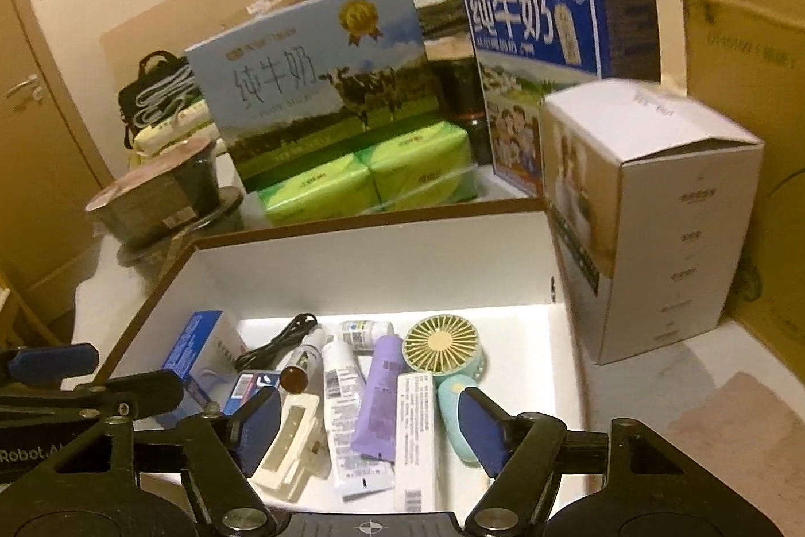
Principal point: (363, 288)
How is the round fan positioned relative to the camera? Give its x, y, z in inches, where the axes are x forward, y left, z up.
(13.3, -2.3, -1.6)
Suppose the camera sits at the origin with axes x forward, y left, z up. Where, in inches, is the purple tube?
(12.2, -0.2, -3.9)
